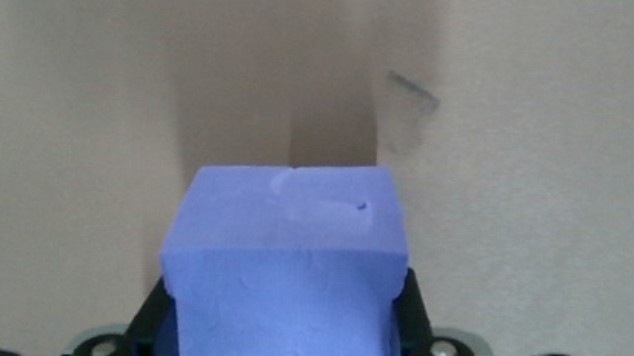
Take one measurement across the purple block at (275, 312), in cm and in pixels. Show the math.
True size ≈ 4.9 cm
Edges: (177, 312), (391, 312)
Size in the image = 391 - 177 = 214 px
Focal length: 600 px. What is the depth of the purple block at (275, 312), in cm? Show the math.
Distance from the camera = focal length · true size / size in the image = 600 · 4.9 / 214 = 13.7 cm
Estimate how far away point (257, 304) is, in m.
0.135
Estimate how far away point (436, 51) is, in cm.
19.7
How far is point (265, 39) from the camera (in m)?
0.202
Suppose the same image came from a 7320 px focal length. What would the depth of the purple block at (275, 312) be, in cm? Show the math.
Distance from the camera = focal length · true size / size in the image = 7320 · 4.9 / 214 = 167.6 cm
